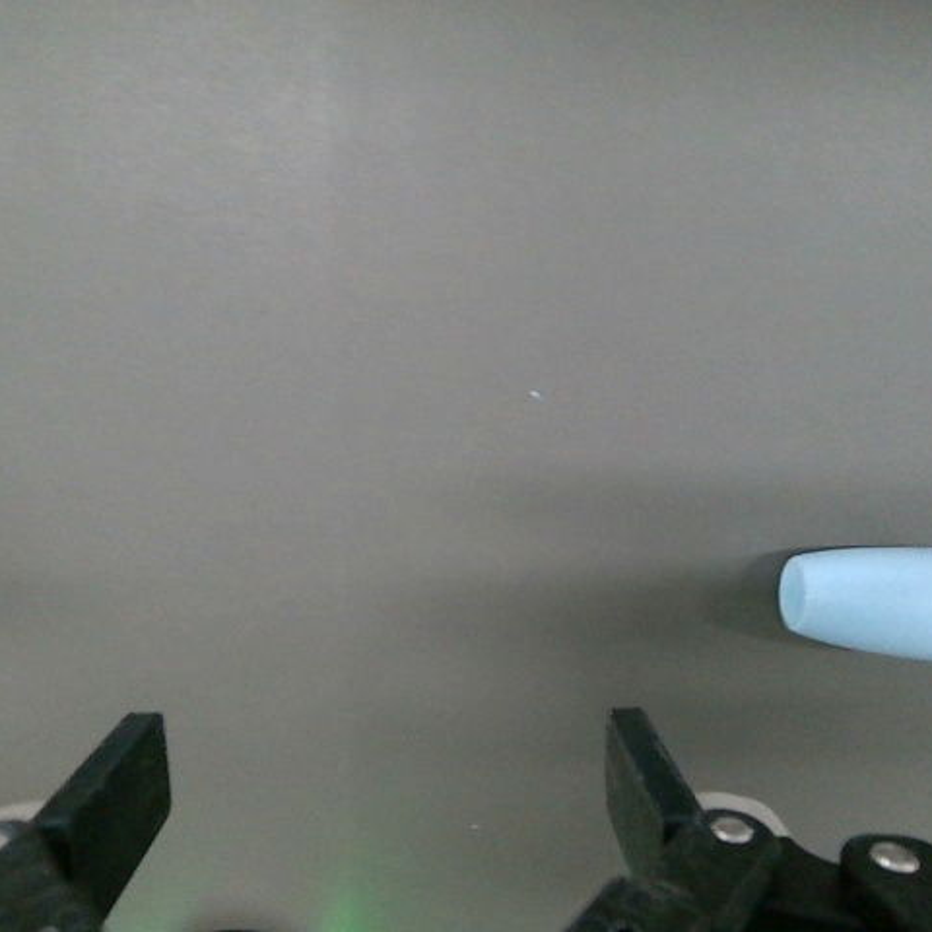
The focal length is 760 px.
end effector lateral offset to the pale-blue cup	right 31.5cm
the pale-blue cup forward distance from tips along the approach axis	31.3cm
